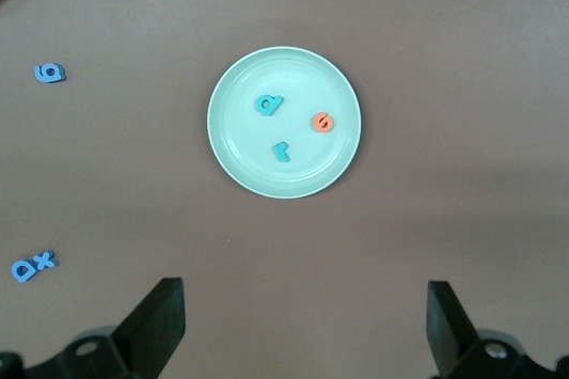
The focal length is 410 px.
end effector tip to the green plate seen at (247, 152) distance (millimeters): 410
